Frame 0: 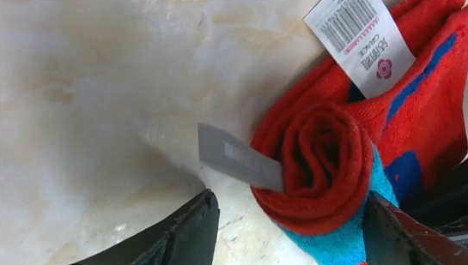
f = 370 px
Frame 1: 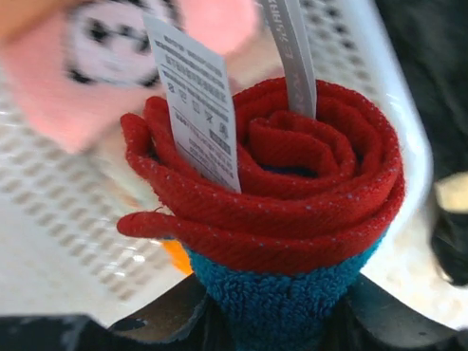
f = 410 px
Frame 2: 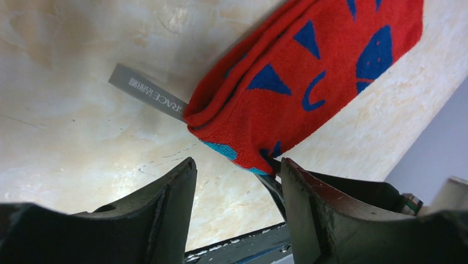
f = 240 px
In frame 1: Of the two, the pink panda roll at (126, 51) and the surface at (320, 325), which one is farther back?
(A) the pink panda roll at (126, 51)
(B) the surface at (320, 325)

A

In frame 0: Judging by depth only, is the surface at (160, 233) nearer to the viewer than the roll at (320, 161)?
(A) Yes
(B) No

A

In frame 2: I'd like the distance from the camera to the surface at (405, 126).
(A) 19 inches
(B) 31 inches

A

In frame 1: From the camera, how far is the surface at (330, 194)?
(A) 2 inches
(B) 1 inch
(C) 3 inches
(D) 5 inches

C

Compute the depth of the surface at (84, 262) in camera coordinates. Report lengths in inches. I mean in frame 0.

3 inches

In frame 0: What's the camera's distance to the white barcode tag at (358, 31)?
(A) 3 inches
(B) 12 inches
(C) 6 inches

C

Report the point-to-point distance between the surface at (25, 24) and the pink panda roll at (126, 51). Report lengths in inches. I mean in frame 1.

2 inches

